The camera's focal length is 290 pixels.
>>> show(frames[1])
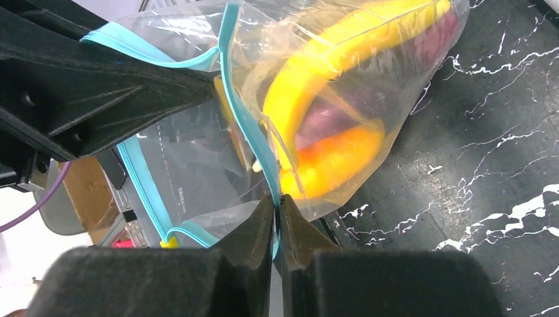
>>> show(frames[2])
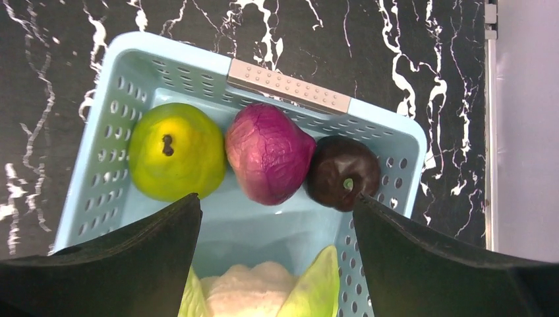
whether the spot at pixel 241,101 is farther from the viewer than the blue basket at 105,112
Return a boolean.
True
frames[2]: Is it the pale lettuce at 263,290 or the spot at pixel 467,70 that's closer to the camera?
Should be the pale lettuce at 263,290.
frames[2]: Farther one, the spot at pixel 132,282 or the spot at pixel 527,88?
The spot at pixel 527,88 sits farther back.
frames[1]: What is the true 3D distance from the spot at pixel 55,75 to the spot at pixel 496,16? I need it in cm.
Roughly 32.6 cm.
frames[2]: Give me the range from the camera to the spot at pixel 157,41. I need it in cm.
About 15.8 cm.
